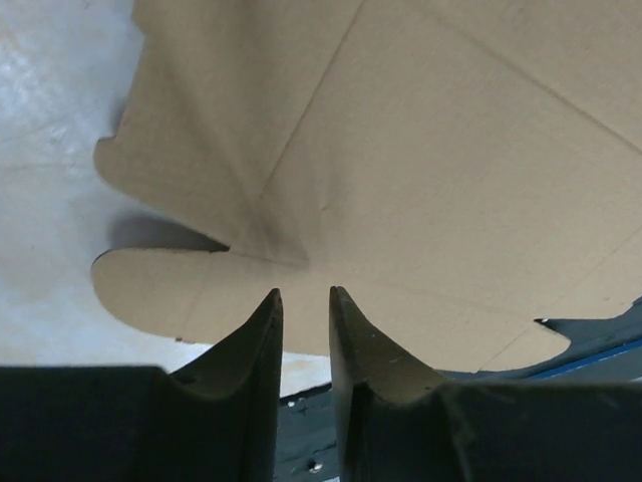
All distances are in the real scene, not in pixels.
I'd like to know the distance between point 48,159 and point 377,194. A rough figure will do. Don't use digits.
=> four inches
Give the depth of point 424,42 relative to the camera. A rough figure will do. Don't use digits.
=> five inches
Tell me the distance from the viewpoint to point 377,194. A rough figure will do. Don't use digits.
=> six inches
what is distance of point 48,159 to the camera
A rough figure will do. Don't use digits.
=> five inches
